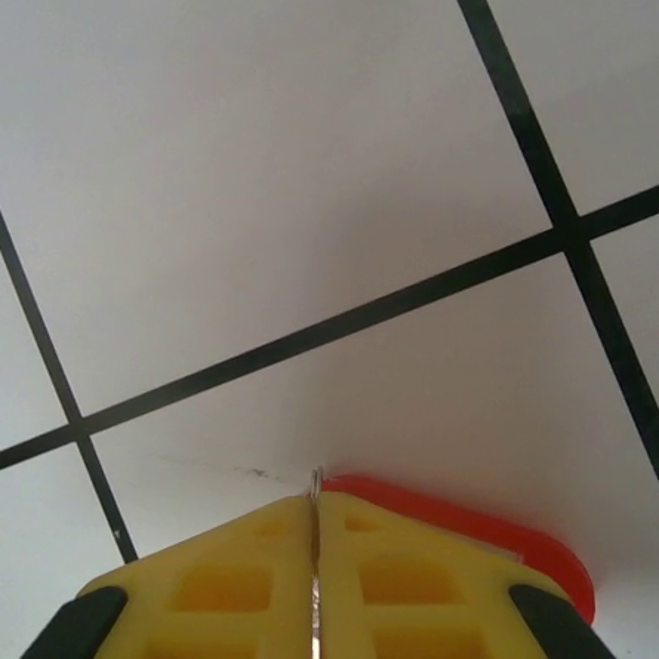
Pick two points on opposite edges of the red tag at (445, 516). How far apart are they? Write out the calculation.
Real span ~ 4.0 cm
Opposite edges: (363, 475), (594, 591)
Span in pixels = sqrt((594 - 363)**2 + (591 - 475)**2) = 258 px
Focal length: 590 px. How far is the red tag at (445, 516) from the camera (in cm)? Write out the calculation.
Depth = focal length * real span / span in pixels = 590 * 4.0 / 258 = 9.1 cm
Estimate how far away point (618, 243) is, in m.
0.087
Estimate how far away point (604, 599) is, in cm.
9.2
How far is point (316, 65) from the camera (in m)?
0.098
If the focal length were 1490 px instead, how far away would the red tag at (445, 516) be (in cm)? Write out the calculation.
Depth = focal length * real span / span in pixels = 1490 * 4.0 / 258 = 23.1 cm
